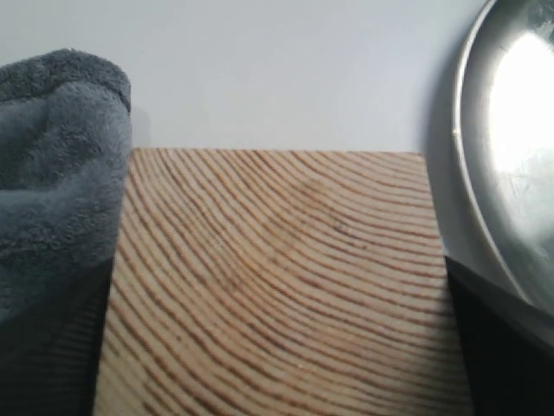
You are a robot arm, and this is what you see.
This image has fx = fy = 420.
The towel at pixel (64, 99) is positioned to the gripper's left.
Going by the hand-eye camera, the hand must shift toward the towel up.
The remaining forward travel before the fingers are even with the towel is 7.2 cm.
